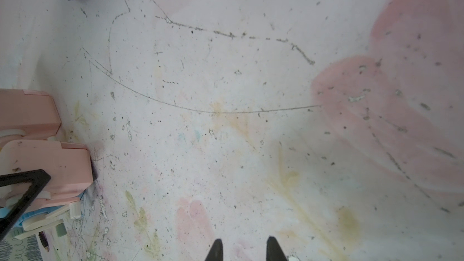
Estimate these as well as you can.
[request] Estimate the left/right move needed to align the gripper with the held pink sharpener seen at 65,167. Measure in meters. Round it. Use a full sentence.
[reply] Laterally, the held pink sharpener seen at 65,167 lies away from the gripper tips by 0.24 m left.
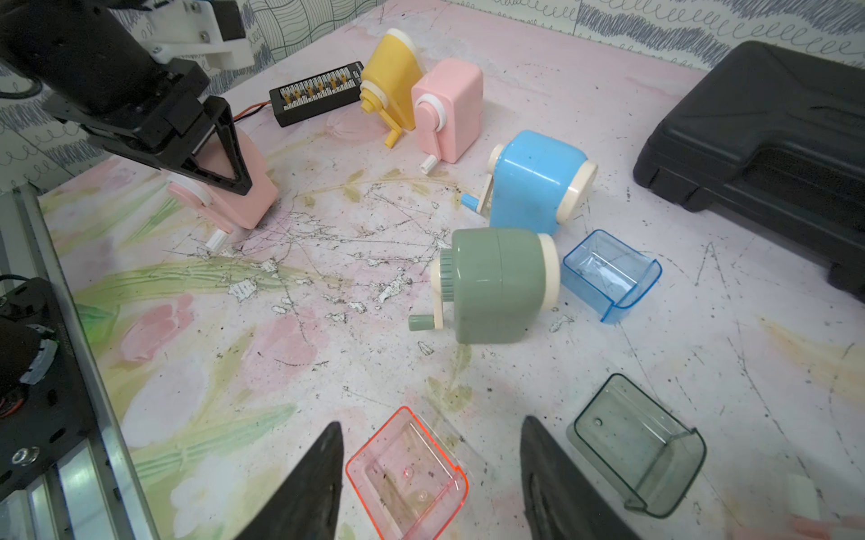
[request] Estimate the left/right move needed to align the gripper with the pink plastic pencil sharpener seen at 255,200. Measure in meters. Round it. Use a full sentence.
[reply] Laterally, the pink plastic pencil sharpener seen at 255,200 lies away from the gripper tips by 0.18 m left.
